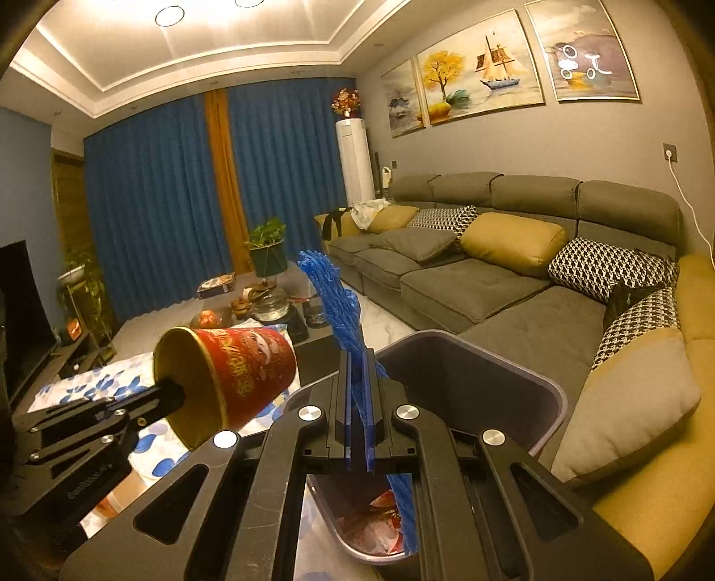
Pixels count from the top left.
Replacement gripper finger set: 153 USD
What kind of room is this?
A living room
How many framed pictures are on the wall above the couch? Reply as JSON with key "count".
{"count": 3}
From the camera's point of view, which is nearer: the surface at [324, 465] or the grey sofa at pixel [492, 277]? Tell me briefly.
the surface at [324, 465]
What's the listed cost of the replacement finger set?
The replacement gripper finger set costs 153 USD.
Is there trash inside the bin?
Yes, there is some trash at the bottom of the bin.
